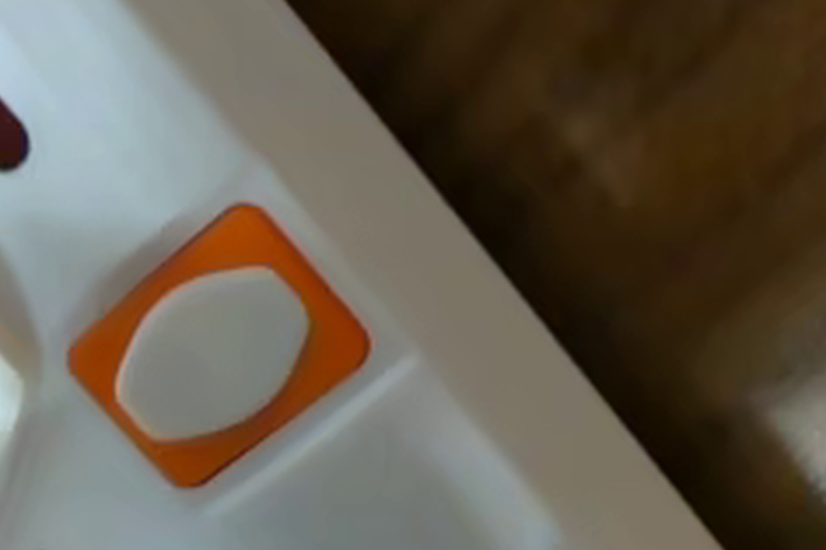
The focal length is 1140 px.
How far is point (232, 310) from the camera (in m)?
0.089
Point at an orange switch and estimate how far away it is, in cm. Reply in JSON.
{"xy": [229, 341], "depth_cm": 9.0}
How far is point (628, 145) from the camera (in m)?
0.102
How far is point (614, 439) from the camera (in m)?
0.103
